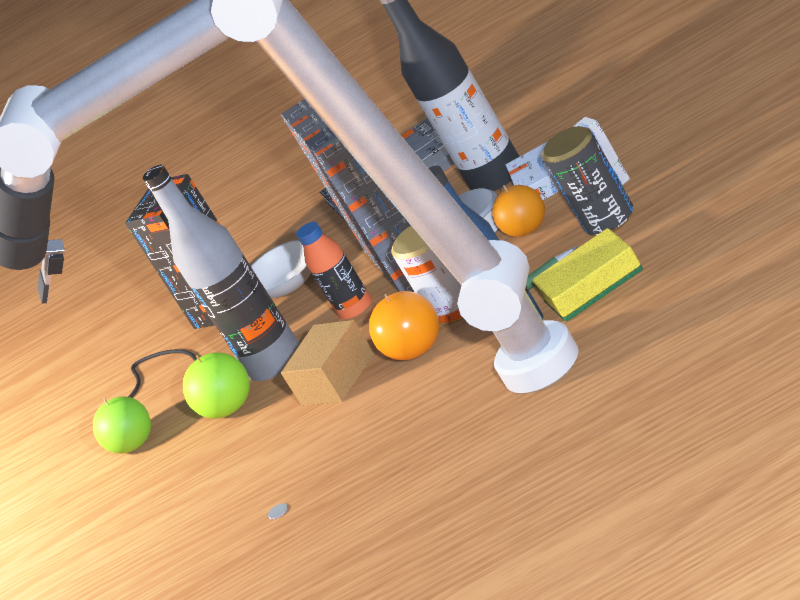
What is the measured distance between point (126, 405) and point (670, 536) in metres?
0.923

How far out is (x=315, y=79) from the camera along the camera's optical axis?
3.760m

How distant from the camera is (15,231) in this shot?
3.899m

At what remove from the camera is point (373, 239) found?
13.864ft

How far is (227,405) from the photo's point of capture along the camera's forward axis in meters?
4.211

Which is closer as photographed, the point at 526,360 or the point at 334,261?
the point at 526,360

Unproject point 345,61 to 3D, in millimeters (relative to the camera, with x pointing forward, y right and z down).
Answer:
(4898, -77, -336)

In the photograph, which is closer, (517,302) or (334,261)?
(517,302)

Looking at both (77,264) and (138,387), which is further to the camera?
(77,264)

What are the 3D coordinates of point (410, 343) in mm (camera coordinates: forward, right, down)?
(4093, 12, 51)

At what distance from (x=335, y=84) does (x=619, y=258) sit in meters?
0.452

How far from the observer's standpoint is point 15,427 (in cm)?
449.9

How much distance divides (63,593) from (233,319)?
1.302ft

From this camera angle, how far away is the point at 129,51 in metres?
3.761

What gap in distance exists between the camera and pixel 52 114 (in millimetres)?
3789

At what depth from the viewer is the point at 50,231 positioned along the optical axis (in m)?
4.928

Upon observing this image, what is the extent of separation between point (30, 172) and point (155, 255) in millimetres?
609
